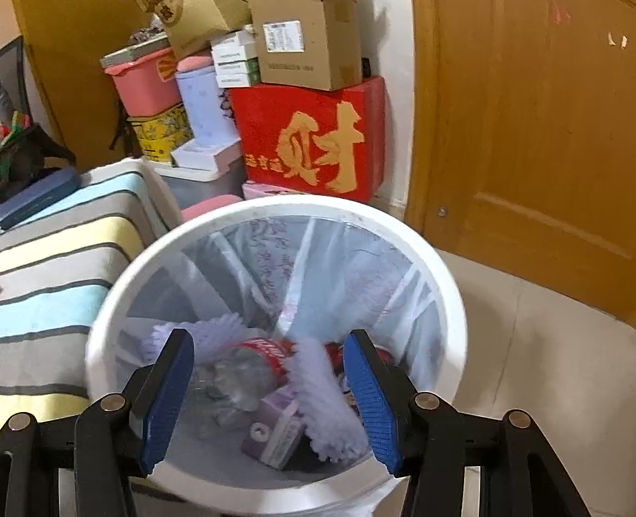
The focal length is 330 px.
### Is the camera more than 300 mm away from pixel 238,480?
no

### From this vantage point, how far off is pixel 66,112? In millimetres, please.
756

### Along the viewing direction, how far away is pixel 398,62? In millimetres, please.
701

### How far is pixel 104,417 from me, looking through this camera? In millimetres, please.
59

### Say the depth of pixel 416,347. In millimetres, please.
222

